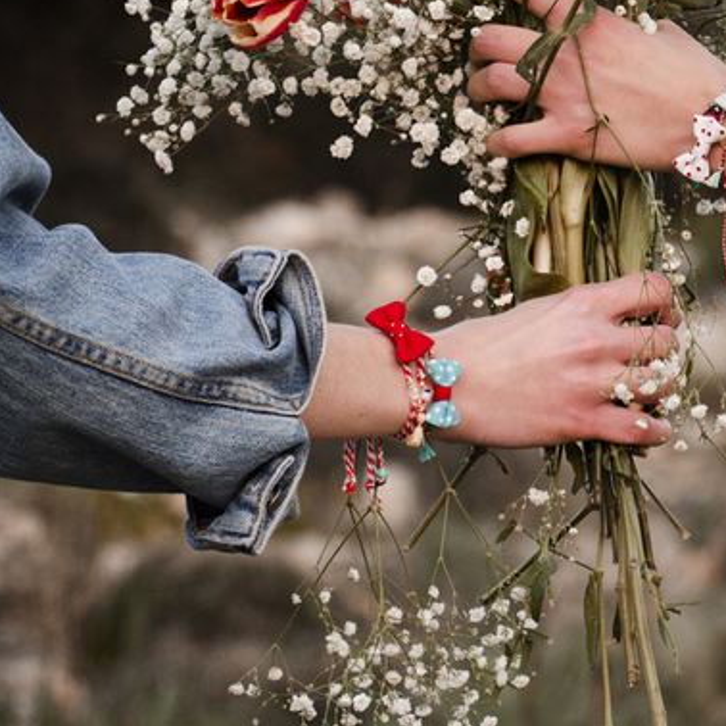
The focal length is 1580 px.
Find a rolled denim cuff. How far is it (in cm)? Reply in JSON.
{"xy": [290, 463], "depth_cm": 67.4}
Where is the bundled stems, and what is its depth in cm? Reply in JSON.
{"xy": [609, 483], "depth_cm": 73.6}
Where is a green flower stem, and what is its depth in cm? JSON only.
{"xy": [638, 602], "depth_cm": 70.6}
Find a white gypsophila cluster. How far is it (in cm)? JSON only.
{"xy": [321, 47], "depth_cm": 71.3}
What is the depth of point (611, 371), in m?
0.717
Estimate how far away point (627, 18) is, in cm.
72.8
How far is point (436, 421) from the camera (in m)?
0.707
